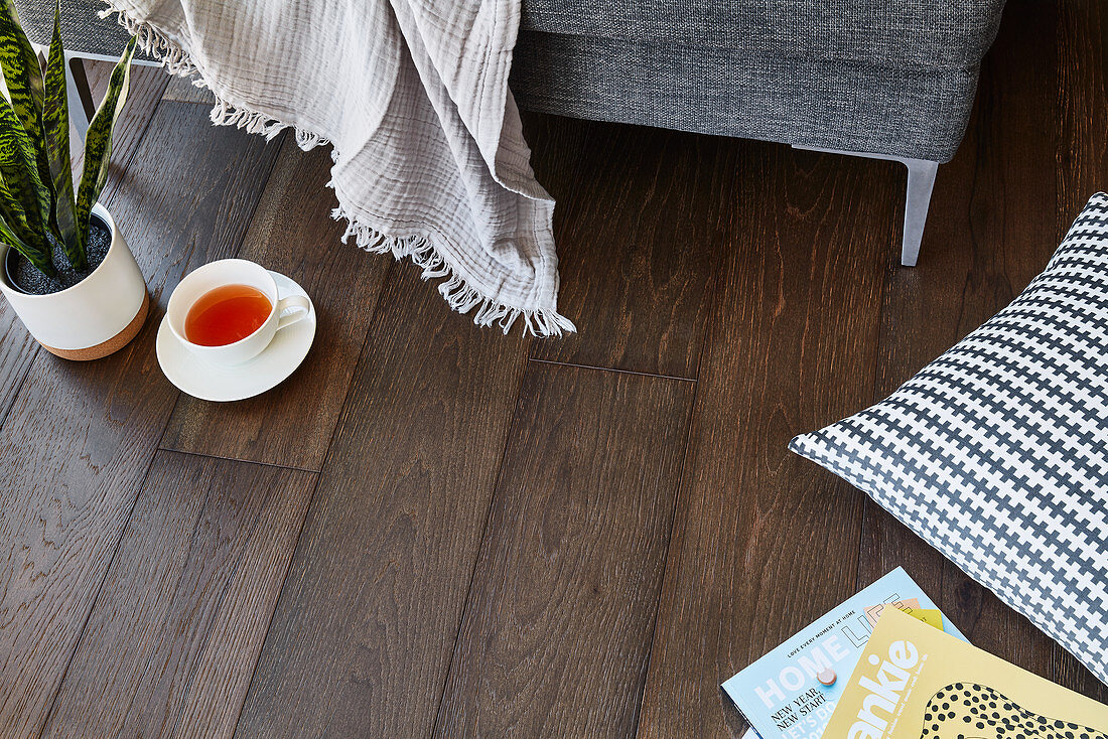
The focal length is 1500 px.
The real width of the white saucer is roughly 0.5 feet.
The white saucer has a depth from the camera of 4.7 feet.
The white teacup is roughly 0.3 feet across.
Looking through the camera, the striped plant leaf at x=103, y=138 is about 4.6 feet away.
